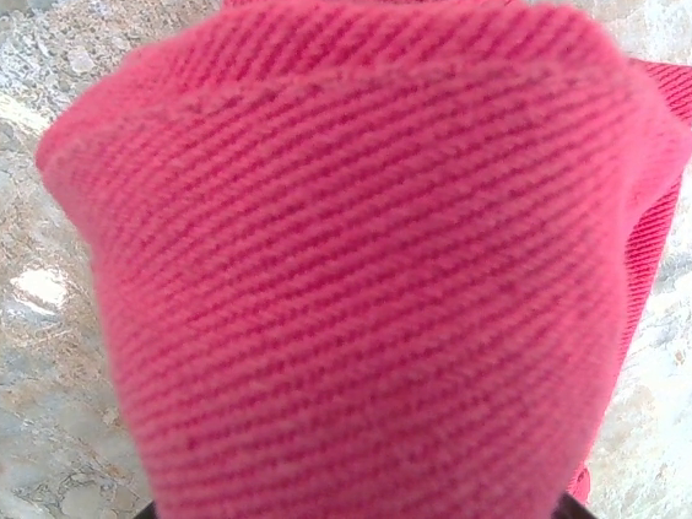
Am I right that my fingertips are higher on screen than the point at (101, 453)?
Yes.

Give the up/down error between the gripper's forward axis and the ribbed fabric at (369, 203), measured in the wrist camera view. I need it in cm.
Up by 5.1 cm.

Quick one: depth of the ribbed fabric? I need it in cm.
Around 5.4 cm.

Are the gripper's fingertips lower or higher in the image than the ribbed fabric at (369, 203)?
Lower.

